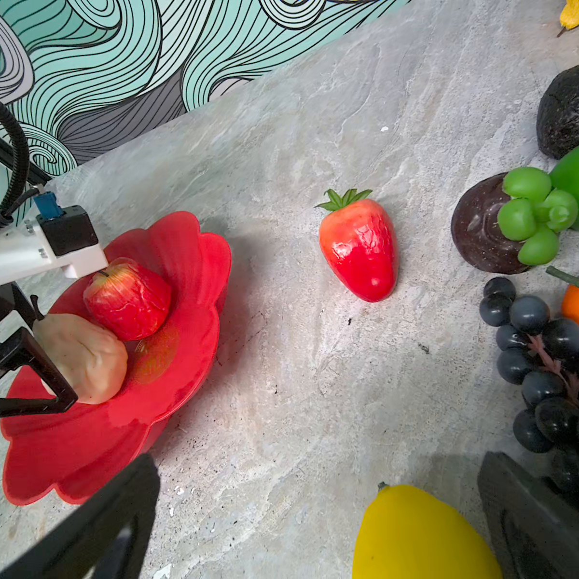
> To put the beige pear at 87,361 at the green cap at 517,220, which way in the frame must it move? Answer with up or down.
Up
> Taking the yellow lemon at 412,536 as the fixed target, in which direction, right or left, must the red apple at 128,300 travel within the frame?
Right
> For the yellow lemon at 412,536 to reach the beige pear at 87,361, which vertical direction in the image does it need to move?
Up
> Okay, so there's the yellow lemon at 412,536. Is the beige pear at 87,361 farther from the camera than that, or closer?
Farther
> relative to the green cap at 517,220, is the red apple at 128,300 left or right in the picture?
Left
